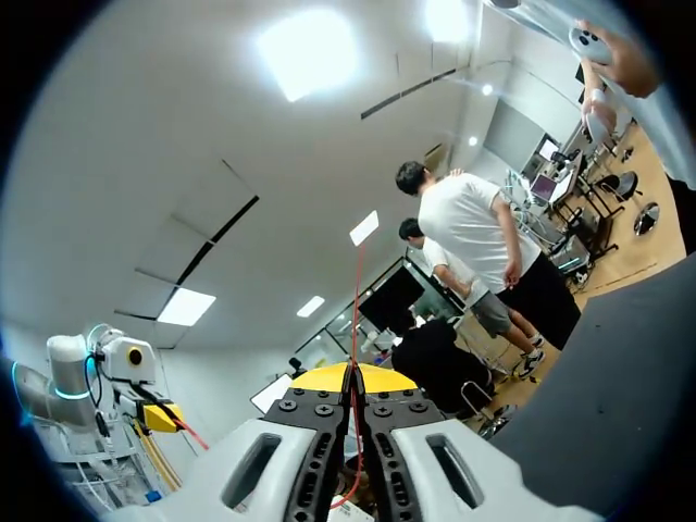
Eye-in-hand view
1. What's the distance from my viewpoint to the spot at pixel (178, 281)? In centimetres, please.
178.2 cm.
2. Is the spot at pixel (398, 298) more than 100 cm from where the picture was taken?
Yes.
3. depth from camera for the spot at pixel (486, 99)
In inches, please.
114.9 in.
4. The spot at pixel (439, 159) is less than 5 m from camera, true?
Yes.
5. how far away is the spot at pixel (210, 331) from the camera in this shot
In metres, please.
2.795 m.
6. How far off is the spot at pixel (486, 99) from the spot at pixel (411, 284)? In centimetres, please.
392.9 cm.
